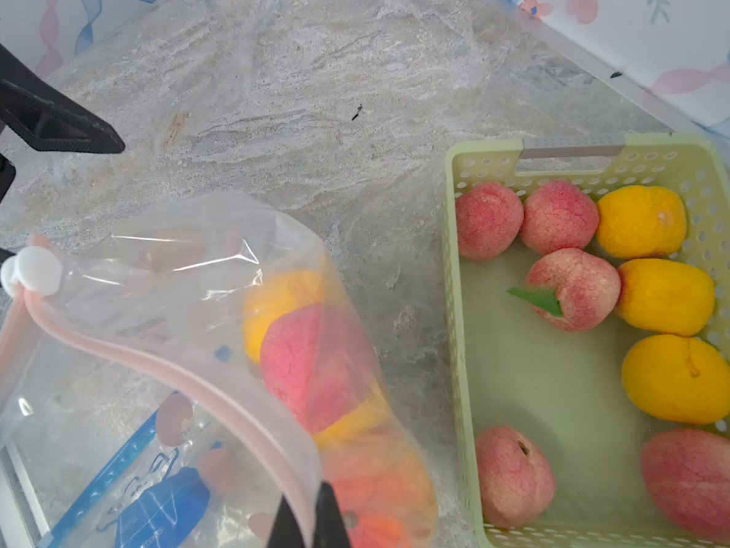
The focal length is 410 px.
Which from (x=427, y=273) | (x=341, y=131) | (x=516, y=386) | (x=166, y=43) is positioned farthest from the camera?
(x=166, y=43)

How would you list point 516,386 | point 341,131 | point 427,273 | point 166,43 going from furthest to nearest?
point 166,43
point 341,131
point 427,273
point 516,386

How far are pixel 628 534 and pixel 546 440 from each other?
0.076m

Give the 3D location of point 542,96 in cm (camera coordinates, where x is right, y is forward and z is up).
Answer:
(19.7, 49.5, 18.7)

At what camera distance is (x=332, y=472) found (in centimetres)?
15.8

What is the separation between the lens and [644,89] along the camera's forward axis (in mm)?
508

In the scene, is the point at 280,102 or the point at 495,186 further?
the point at 280,102

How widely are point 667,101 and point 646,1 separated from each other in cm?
10.3

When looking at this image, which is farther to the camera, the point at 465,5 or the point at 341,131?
the point at 465,5

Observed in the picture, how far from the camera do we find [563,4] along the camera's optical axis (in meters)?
0.516

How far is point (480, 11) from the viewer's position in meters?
0.538

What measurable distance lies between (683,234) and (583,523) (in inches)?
9.35

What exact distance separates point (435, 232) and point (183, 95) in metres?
0.349

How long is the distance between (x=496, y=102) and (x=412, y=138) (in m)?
0.105

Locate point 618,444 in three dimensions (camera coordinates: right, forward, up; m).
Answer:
(0.205, 0.372, -0.131)

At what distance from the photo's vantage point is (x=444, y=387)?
0.386 meters

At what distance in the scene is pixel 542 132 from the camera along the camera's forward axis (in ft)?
1.571

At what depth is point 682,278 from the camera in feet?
1.172

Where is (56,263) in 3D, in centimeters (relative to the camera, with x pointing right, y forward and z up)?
(-9.6, 11.6, 0.3)

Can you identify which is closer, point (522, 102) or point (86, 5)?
point (522, 102)

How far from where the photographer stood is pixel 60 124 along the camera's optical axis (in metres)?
0.180

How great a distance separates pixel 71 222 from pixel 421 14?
19.31 inches

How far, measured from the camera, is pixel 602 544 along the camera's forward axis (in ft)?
1.007
